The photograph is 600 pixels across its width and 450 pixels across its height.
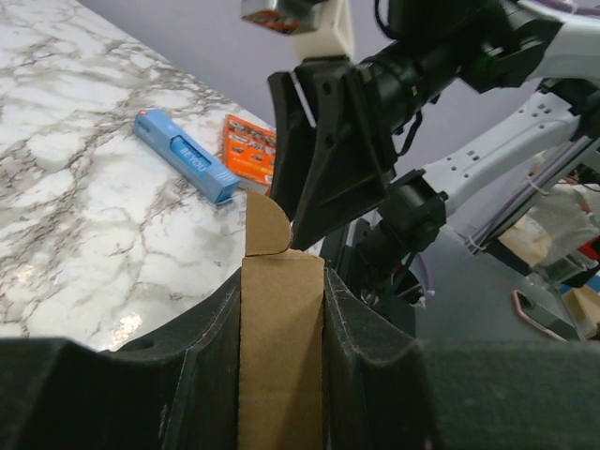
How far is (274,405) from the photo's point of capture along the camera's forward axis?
0.360 ft

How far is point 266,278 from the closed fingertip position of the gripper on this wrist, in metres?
0.03

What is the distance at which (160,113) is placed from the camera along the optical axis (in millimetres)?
501

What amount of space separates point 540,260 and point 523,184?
0.703 feet

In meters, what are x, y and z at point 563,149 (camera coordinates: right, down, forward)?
(0.487, -0.149, 0.676)

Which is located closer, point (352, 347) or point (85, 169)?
point (352, 347)

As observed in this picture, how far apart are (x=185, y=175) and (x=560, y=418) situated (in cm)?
49.3

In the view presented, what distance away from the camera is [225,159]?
1.743 feet

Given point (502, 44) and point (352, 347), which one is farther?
point (502, 44)

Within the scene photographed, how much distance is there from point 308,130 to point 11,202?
0.28 m

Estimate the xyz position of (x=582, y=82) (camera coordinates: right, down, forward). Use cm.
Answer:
(33.9, -17.7, 43.9)

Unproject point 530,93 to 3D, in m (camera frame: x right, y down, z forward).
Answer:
(0.422, -0.253, 0.674)

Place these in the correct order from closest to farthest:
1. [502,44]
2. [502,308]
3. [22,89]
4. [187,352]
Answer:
[187,352] < [502,44] < [22,89] < [502,308]

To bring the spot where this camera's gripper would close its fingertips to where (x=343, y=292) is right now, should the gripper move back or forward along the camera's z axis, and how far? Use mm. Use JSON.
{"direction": "back", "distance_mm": 36}

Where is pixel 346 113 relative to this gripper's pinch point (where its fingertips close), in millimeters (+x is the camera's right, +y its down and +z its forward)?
(34, -92, 84)

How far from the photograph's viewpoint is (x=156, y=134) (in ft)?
1.58

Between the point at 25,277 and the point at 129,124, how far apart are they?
0.28 meters

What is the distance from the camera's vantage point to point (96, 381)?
0.133ft

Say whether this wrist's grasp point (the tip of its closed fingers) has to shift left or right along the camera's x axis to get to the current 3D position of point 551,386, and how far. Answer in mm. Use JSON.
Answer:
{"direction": "right", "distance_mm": 27}

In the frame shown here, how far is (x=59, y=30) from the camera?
0.59 metres

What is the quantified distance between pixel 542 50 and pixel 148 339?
1.129 feet

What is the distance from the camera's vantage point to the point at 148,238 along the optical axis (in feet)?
1.26

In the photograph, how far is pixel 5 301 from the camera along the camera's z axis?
0.894 ft

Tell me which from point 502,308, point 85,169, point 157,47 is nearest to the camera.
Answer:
point 85,169

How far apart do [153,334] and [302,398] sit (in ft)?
0.17

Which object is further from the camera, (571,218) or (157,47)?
(571,218)

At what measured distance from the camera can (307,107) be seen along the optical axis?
274 mm
